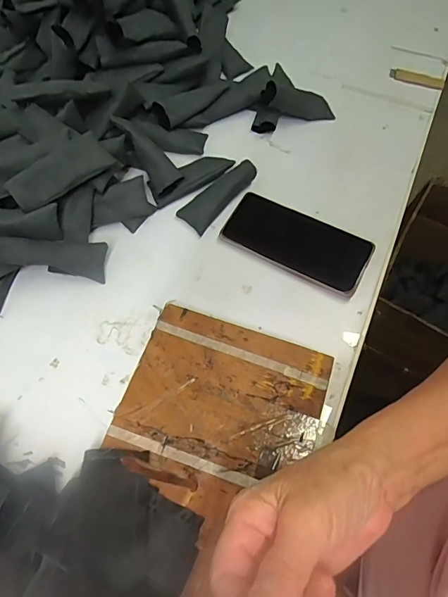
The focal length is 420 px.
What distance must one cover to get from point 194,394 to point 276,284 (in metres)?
0.152

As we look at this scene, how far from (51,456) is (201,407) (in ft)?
0.468

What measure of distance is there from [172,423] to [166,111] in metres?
0.370

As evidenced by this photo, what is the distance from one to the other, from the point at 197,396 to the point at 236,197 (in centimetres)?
23.7

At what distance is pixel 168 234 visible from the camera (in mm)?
485

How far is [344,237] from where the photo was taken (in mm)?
470

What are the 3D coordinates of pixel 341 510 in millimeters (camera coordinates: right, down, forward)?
(58, 105, 207)

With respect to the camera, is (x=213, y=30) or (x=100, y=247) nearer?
(x=100, y=247)

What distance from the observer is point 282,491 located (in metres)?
0.220

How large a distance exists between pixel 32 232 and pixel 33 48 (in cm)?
26.0

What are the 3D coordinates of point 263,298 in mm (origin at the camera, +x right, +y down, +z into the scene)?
(43, 0, 450)

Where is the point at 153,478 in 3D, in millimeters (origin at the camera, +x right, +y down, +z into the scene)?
(-60, 152, 353)

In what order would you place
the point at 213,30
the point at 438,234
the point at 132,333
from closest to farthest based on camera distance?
1. the point at 132,333
2. the point at 213,30
3. the point at 438,234

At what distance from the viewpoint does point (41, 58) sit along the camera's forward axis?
0.525 metres

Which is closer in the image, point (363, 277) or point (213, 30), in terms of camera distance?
point (363, 277)

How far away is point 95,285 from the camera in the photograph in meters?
0.454

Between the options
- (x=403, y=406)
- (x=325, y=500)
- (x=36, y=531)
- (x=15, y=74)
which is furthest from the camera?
(x=15, y=74)

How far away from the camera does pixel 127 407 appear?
385mm

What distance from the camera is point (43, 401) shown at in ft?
1.317

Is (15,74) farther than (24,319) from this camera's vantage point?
Yes

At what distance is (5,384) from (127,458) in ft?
0.488

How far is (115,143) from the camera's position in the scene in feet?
1.511

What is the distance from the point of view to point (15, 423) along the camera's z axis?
0.391 meters
